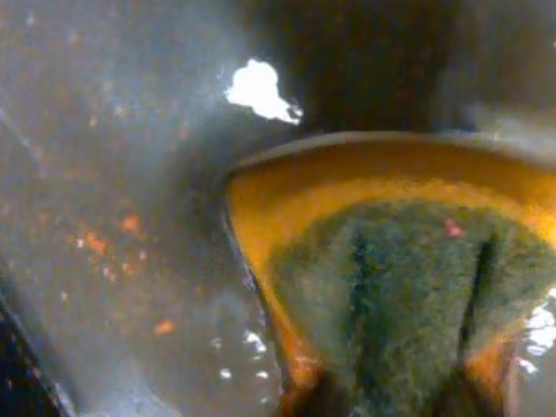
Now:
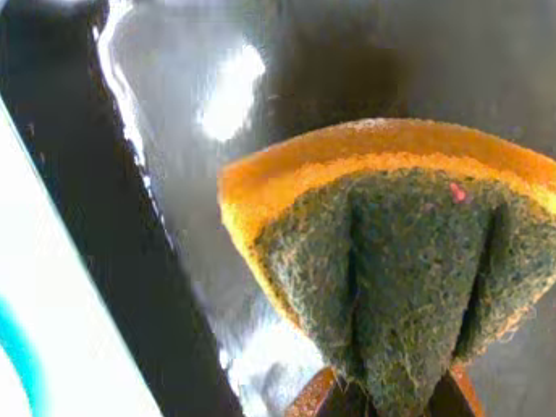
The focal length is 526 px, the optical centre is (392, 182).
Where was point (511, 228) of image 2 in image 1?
moved
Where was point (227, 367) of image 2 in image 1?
out of view
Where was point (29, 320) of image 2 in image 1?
out of view
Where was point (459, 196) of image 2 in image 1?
moved
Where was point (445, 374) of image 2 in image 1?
on the gripper
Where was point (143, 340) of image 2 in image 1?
out of view
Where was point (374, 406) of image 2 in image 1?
on the gripper
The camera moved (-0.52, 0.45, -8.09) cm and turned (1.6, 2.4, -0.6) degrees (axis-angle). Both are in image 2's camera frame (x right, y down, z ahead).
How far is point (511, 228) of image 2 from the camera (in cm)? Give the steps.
In image 1: it moved, so can't triangulate
Depth ~ 7.4 cm
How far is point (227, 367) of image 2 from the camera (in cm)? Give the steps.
In image 1: out of view, so can't triangulate
Depth ~ 19.5 cm
